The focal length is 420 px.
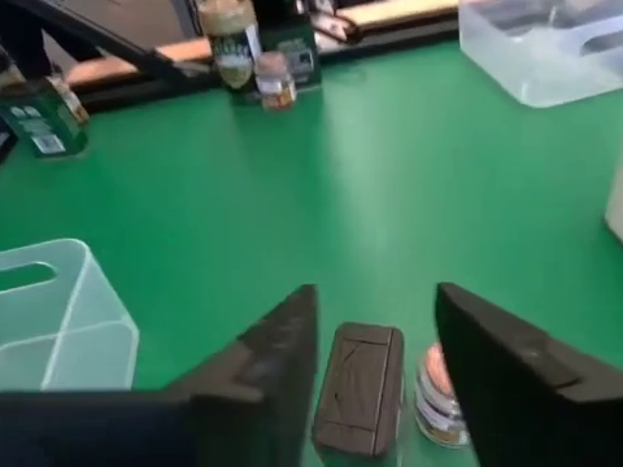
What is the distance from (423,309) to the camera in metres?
0.279

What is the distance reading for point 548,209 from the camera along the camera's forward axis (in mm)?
319

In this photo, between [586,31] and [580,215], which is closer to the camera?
[580,215]

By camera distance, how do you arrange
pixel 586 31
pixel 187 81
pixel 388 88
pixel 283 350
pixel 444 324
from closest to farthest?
pixel 283 350, pixel 444 324, pixel 586 31, pixel 388 88, pixel 187 81

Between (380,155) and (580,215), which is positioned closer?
(580,215)

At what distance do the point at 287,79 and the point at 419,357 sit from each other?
352 mm

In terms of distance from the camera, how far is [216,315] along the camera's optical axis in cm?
30.7

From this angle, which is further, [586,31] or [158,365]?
[586,31]

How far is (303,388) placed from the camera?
0.269 ft

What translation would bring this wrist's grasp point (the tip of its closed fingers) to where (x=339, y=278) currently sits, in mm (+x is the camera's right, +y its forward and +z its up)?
(4, 202, -14)

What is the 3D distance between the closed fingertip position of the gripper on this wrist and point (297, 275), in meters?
0.213

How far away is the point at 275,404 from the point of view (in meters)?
0.063

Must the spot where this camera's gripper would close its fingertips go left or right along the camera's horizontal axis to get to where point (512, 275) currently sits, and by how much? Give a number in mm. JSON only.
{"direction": "right", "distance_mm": 122}

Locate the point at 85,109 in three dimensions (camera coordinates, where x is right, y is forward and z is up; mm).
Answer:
(-296, 568, 162)

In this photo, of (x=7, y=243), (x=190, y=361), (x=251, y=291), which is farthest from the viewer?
(x=7, y=243)

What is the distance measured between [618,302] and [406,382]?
0.145 metres

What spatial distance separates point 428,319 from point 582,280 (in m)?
0.107

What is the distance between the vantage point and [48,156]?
50.9cm

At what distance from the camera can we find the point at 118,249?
0.375m

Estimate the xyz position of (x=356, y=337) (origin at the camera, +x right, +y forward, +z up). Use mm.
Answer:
(20, 186, -46)

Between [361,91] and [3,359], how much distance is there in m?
0.422

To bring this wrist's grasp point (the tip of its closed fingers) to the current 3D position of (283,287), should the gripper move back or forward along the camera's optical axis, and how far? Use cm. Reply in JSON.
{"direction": "forward", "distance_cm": 20.5}

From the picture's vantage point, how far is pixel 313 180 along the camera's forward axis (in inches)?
15.46

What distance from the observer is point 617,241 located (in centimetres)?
28.7

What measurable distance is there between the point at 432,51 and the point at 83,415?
58.2cm

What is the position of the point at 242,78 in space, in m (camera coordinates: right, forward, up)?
(-0.079, 0.491, 0.178)

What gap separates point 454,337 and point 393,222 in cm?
25.2
